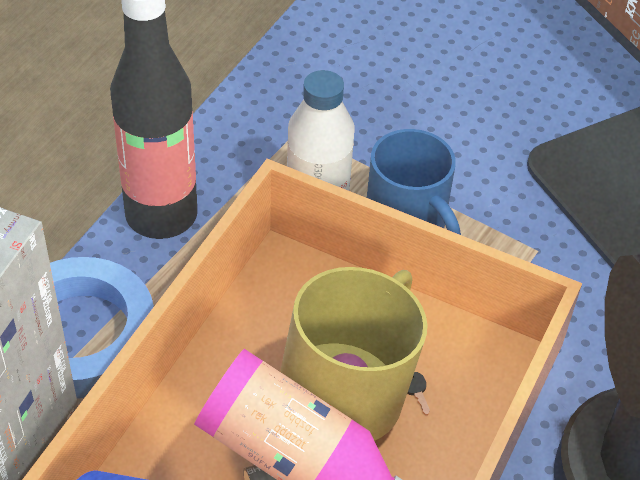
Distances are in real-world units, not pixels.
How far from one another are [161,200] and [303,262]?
0.405 feet

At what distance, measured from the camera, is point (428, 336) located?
3.107 ft

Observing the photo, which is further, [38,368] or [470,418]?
[470,418]

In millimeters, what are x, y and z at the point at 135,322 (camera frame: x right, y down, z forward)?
(-137, 61, 918)

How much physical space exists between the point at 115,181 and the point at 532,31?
1.205 metres

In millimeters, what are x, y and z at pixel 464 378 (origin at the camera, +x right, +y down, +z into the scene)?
(108, 104, 923)

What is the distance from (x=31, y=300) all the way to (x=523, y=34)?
62.2 centimetres

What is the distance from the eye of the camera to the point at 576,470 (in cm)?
83.9

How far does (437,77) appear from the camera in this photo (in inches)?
45.11

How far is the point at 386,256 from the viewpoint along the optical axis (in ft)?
3.163

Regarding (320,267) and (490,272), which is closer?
(490,272)

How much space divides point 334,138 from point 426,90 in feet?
0.747

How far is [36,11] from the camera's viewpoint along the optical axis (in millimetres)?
2550

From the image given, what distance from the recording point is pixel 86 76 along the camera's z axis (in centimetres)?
242.8

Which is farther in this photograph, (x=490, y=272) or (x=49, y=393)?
(x=490, y=272)

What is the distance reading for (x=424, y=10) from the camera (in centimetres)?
120.9

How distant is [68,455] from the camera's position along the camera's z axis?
803 mm

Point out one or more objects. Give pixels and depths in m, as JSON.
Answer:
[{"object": "bottle", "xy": [153, 126], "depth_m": 0.908}, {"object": "key", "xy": [419, 390], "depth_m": 0.911}]
